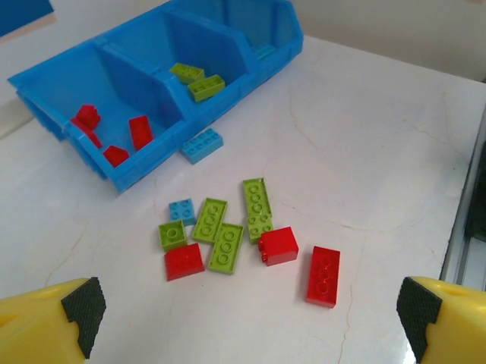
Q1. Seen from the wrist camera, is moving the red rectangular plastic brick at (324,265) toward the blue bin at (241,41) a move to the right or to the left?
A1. left

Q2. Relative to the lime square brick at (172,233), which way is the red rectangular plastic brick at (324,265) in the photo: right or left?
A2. right

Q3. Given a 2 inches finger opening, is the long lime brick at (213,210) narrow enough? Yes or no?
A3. yes

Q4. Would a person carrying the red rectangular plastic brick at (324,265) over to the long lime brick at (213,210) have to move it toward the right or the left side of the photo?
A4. left

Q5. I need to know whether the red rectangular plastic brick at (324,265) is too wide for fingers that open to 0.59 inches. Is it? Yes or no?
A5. yes

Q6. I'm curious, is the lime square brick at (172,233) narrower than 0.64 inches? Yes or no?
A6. no

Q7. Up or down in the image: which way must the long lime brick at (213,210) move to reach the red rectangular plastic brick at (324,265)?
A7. down

